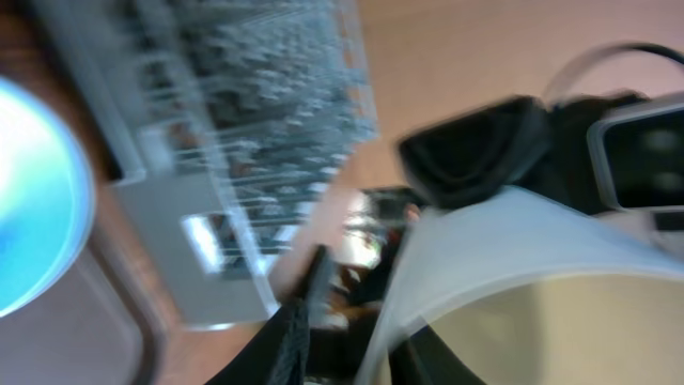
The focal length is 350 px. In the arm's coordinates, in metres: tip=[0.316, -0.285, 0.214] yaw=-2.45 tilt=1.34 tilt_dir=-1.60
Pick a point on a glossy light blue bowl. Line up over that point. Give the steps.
Glossy light blue bowl: pixel (46, 175)
Spot straight below the gripper: left of the image
Error right in the image ≈ 0.019 m
Error up in the image ≈ 0.076 m
Image right, in the arm's axes = (cos(yaw), sin(yaw)) = (cos(-2.45), sin(-2.45)) = (-0.770, -0.638)
Image up, in the arm's axes = (-sin(yaw), cos(yaw)) = (0.638, -0.770)
Move = error right × image right + error up × image up = 0.019 × (-0.770, -0.638) + 0.076 × (0.638, -0.770) = (0.034, -0.071) m
Goal = tip + move = (0.316, -0.285) + (0.034, -0.071) = (0.350, -0.356) m
Length of the move = √(0.034² + (-0.071)²) = 0.079 m
Lined up already (within 0.02 m)? 0.079 ≥ 0.02, so no
